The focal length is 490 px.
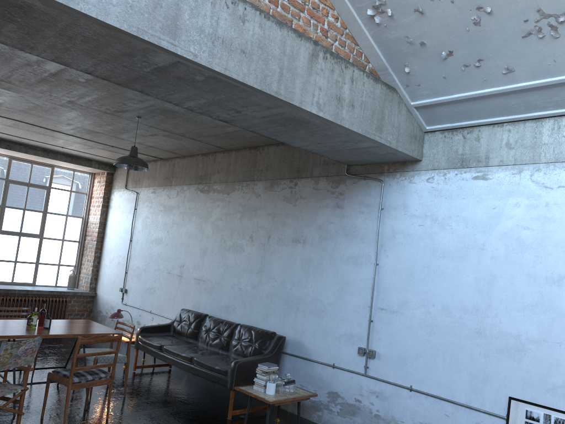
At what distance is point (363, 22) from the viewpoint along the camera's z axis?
4904 mm

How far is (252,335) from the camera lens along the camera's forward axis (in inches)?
275

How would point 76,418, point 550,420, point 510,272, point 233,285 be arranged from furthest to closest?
point 233,285 > point 76,418 > point 510,272 > point 550,420

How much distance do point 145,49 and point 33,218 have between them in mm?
9303

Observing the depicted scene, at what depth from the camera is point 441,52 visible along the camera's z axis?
4817 millimetres

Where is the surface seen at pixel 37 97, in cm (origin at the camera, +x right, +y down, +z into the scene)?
(-338, -158, 674)

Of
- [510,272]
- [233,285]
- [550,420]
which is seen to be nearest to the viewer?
[550,420]

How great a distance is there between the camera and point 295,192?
7.32 metres

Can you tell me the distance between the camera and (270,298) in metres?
7.36

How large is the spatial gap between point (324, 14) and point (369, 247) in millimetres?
2867

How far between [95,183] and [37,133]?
3.10 metres

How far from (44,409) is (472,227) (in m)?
5.17

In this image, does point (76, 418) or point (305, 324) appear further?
point (305, 324)

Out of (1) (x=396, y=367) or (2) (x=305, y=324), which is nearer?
(1) (x=396, y=367)

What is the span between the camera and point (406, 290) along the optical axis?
5759mm

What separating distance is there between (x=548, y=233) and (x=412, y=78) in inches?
82.4

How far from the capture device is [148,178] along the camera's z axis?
1061 centimetres

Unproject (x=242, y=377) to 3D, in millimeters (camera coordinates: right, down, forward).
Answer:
(-512, 2113, 6258)

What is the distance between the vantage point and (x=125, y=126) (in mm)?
7846

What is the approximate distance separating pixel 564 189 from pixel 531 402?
2051 millimetres

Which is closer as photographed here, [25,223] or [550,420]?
[550,420]

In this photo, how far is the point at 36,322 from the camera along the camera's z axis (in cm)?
603

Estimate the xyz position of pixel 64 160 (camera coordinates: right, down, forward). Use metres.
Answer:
(-4.90, -1.16, 10.99)
